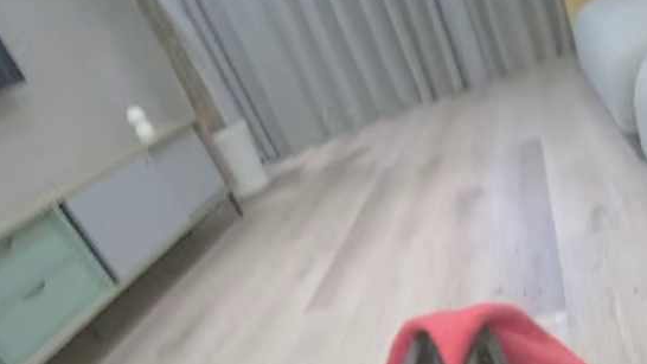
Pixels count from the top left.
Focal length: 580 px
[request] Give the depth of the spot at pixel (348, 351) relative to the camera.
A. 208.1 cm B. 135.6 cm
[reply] B. 135.6 cm
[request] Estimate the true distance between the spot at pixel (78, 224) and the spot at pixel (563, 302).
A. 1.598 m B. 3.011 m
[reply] A. 1.598 m
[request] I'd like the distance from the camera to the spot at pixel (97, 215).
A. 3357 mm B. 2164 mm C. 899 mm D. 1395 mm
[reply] B. 2164 mm
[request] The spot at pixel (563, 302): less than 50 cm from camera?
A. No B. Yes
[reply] A. No
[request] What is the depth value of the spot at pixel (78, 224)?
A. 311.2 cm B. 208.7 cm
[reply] B. 208.7 cm
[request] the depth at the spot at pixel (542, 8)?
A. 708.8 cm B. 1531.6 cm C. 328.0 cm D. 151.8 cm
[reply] C. 328.0 cm
